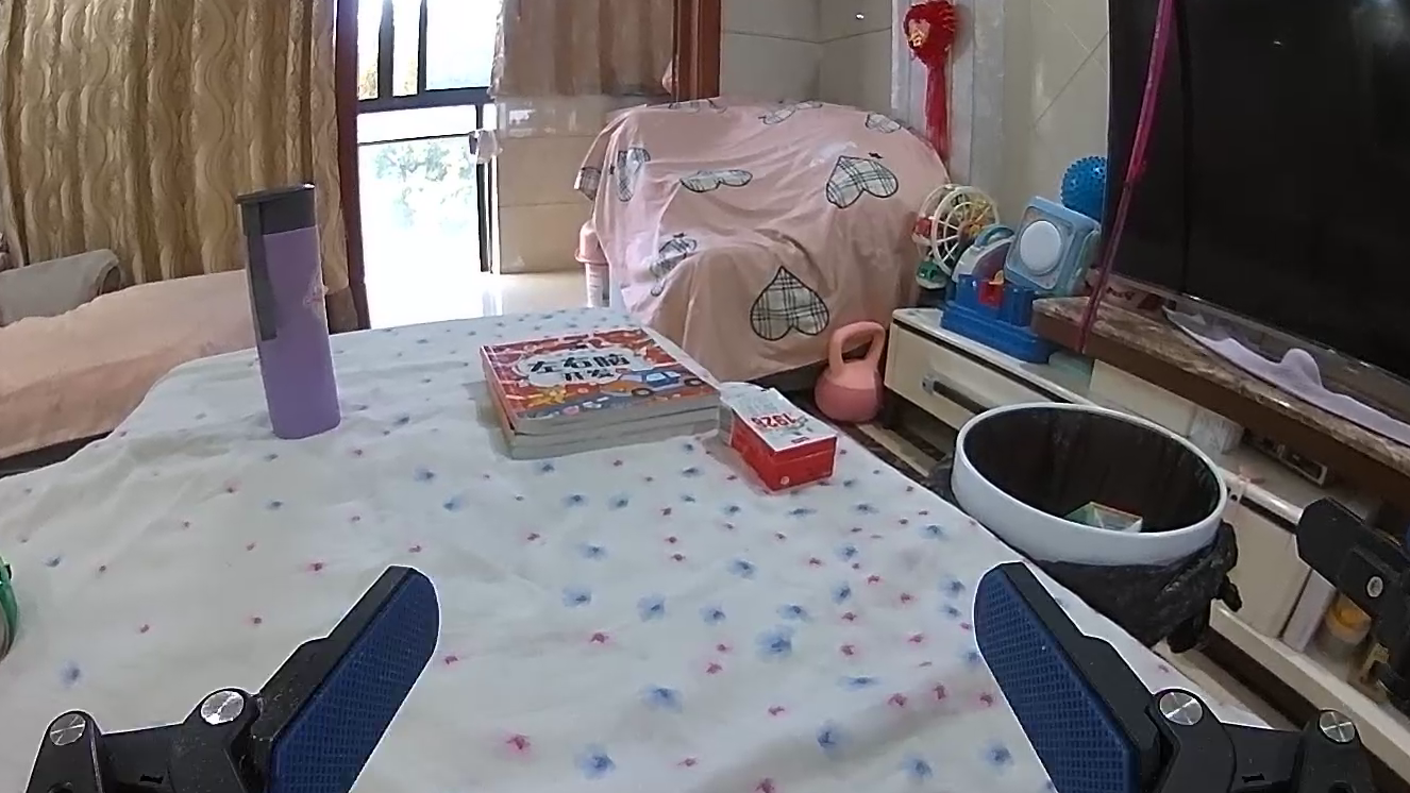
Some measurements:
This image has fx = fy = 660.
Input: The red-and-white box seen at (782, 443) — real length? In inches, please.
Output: approx. 3.6 inches
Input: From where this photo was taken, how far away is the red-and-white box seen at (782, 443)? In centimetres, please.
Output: approx. 40.8 centimetres
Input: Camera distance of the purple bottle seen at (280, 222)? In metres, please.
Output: approx. 0.392 metres
